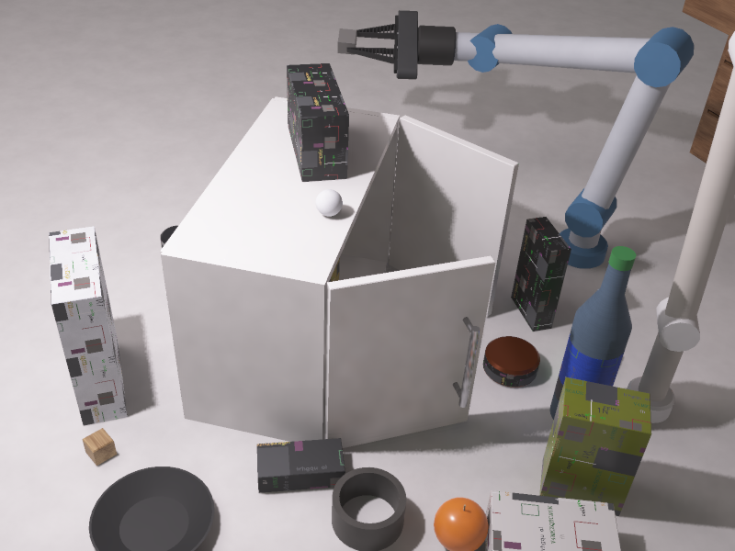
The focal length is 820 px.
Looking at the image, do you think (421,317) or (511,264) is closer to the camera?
(421,317)

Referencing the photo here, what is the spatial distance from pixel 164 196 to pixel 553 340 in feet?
2.63

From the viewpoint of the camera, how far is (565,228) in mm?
1594

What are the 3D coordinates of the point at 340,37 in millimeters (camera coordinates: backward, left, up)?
(-1547, 51, 452)

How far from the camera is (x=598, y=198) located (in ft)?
4.64

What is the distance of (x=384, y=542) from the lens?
3.338ft

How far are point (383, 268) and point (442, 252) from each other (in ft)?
0.42

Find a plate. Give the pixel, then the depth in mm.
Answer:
[152, 512], 1049 mm

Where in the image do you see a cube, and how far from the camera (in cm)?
[346,39], 154.5 cm

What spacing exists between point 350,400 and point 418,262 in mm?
399

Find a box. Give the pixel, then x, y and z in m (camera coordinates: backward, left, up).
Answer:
(317, 122), at (-1.077, 0.066, 0.202)

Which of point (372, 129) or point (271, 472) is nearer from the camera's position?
point (271, 472)

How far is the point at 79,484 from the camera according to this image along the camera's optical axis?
108.2cm

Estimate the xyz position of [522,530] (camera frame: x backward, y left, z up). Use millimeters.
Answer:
(-989, -187, -309)

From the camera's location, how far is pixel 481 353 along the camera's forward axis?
4.300 ft

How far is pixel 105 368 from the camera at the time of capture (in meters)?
1.11

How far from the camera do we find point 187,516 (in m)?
1.05

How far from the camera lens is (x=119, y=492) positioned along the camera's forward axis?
105.6 cm

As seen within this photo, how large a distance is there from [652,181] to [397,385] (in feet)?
3.05

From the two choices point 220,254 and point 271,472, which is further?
point 271,472
